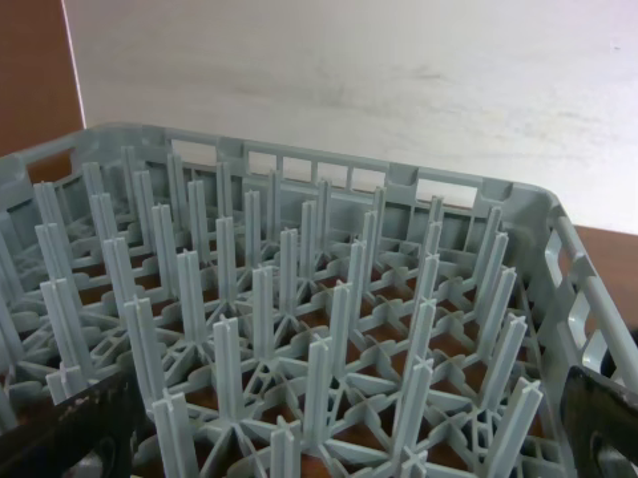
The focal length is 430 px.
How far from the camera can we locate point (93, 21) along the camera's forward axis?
63.9cm

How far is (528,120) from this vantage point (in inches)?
21.05

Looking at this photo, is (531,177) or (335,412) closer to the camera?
(335,412)

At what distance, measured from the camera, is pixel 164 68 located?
0.642 meters

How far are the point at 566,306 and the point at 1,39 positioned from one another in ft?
2.298

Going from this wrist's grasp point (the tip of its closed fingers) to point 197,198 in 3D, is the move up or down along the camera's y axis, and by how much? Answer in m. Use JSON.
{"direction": "up", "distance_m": 0.071}

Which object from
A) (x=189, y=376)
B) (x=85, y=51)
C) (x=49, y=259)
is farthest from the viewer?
(x=85, y=51)

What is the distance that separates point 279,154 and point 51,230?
22.4 cm

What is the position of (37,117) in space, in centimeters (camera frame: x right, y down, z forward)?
(-39.4, -17.2, 63.9)

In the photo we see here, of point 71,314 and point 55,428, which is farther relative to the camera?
point 71,314

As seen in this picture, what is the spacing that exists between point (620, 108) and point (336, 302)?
47.2cm

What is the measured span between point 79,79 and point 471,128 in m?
0.591

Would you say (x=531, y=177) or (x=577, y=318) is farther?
(x=531, y=177)

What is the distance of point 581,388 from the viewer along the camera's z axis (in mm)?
84

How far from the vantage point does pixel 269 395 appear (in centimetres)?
28.2

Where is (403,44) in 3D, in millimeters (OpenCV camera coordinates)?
(107, -246, 537)

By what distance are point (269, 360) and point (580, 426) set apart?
0.248 m

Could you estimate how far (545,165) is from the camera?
554 mm

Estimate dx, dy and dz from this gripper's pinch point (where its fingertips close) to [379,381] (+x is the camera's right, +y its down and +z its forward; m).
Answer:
(0.035, 0.066, 0.203)

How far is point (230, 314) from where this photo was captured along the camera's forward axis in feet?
1.175

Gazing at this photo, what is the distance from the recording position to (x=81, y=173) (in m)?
0.477

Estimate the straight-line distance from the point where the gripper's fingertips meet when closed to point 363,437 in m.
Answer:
0.195

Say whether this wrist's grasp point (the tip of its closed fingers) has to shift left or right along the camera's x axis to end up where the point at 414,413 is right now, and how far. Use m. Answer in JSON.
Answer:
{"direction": "right", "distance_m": 0.046}

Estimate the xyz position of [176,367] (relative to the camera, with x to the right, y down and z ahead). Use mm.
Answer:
(-96, 87, 302)

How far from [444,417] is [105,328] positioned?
10.07 inches

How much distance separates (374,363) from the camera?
1.043ft

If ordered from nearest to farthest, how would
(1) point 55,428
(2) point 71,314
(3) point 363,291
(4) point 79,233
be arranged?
(1) point 55,428 < (2) point 71,314 < (3) point 363,291 < (4) point 79,233
